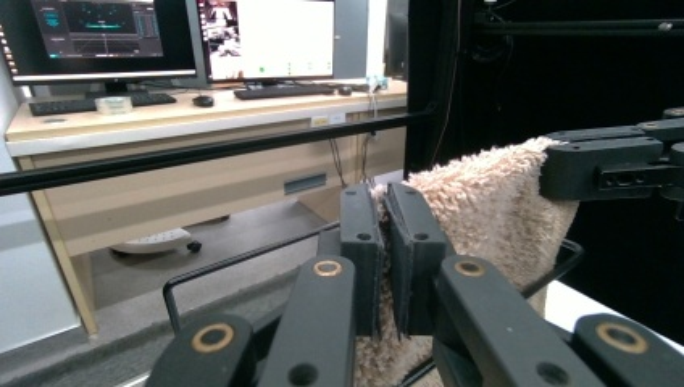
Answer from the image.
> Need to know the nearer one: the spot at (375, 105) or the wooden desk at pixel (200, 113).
the wooden desk at pixel (200, 113)
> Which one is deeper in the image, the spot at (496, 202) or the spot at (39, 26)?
the spot at (39, 26)
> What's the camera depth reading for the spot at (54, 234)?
3.5 ft
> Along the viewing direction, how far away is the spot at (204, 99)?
4.3 ft
